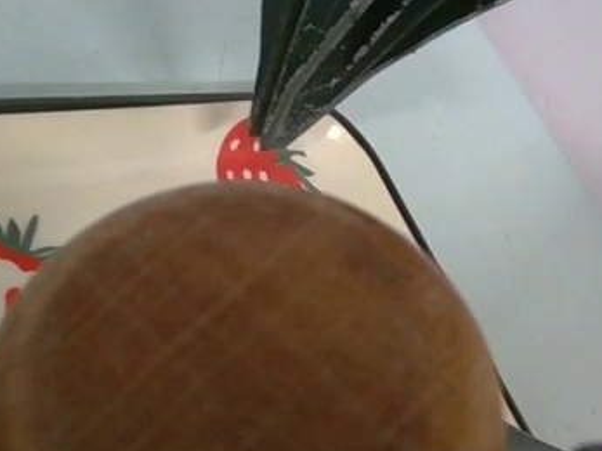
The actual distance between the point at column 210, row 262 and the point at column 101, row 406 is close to 0.7 inches.
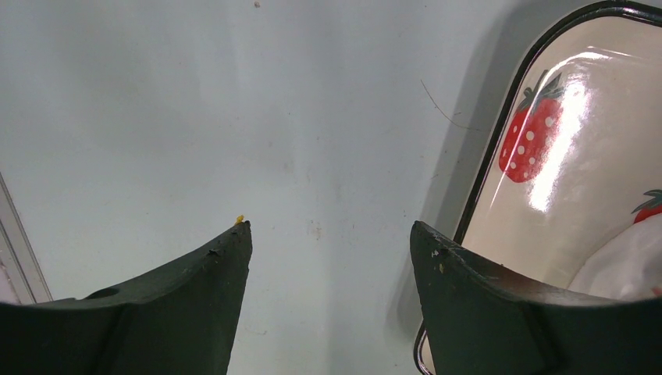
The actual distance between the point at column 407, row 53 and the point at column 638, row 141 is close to 6.2 inches.
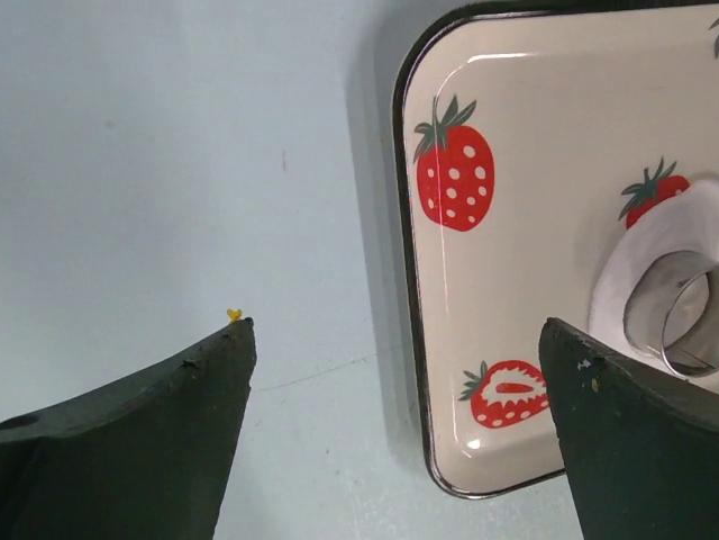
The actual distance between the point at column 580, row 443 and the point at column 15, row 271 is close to 8.8 inches.
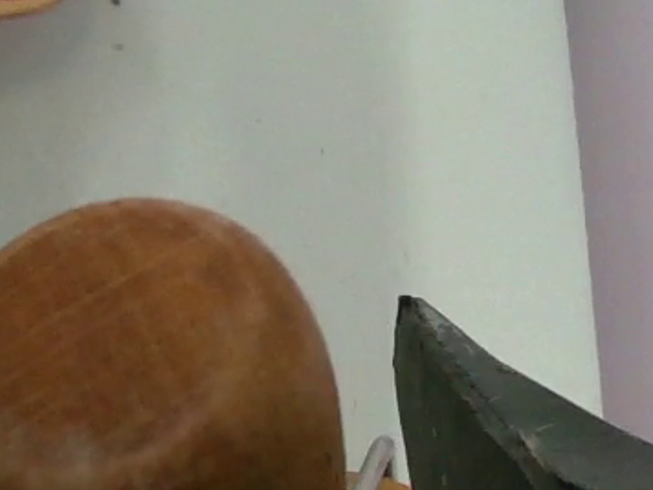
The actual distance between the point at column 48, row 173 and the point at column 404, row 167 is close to 6.0 inches.
